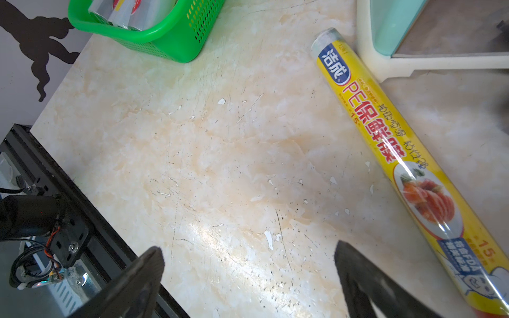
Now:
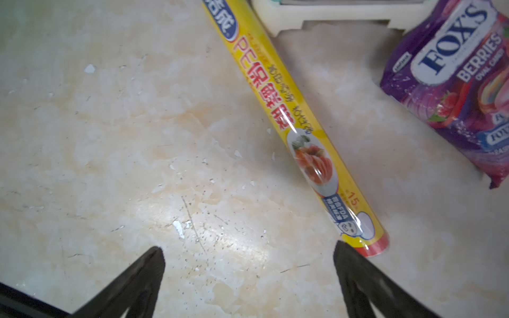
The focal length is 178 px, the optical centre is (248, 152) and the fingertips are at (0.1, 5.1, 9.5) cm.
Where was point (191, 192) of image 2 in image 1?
[285, 207]
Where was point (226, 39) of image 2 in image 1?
[336, 83]
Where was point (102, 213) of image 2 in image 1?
[208, 209]
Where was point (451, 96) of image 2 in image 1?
out of view
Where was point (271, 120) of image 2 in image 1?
[375, 152]
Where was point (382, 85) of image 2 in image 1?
out of view
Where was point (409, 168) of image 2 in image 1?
out of view
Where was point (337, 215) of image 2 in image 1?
[463, 265]
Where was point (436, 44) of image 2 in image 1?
out of view
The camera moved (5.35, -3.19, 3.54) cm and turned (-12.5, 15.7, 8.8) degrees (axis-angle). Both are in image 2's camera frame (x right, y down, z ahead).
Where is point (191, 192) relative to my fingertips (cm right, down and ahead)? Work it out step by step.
In image 1: (285, 207)
Lens distortion: small
With the camera's turn undone = (285, 207) rotated by (12.5, -15.7, -8.8) degrees = (240, 164)
Shift in x = 240 - 191 = 49 px
Pixels from centre = 240 - 248 = -8 px
Depth = (focal length * move right - pixels from centre * move ahead) / shift = (178 * 5.35 - (-8) * 3.54) / 49 = (952.3 - (-28.32)) / 49 = 980.62 / 49 = 20.0 cm
Right of the camera ≈ -6.3 cm
Down from the camera ≈ 4.1 cm
Offset = (right, down, depth) - fingertips = (-6.3, 4.1, 20.0) - (0.1, 5.1, 9.5) = (-6.4, -1.0, 10.5) cm
If I closed now, would that point be between the fingertips? no
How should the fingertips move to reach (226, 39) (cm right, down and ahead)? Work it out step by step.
In image 1: (336, 83)
Lens distortion: small
With the camera's turn undone = (336, 83) rotated by (12.5, -15.7, -8.8) degrees = (274, 32)
Shift in x = 274 - 226 = 48 px
Pixels from centre = 274 - 248 = 26 px
Depth = (focal length * move right - pixels from centre * move ahead) / shift = (178 * 5.35 - 26 * 3.54) / 48 = (952.3 - 92.04) / 48 = 860.26 / 48 = 17.9 cm
Right of the camera ≈ -2.2 cm
Down from the camera ≈ -10.6 cm
Offset = (right, down, depth) - fingertips = (-2.2, -10.6, 17.9) - (0.1, 5.1, 9.5) = (-2.3, -15.7, 8.4) cm
If I closed now, would that point be between the fingertips? no
